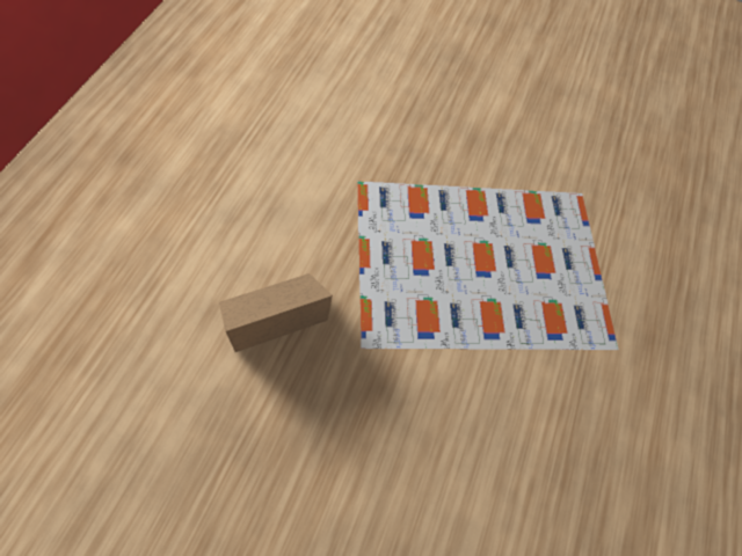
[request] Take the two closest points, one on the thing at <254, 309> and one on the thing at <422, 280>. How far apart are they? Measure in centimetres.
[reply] 4
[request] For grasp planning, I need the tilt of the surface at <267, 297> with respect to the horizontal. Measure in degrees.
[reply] 52
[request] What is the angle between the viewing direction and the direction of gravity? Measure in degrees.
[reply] 24
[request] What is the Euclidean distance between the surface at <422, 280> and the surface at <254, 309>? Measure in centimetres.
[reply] 20
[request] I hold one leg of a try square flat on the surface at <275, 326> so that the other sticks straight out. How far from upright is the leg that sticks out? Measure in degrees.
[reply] 90
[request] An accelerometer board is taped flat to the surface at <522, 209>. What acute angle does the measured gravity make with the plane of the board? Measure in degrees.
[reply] 90
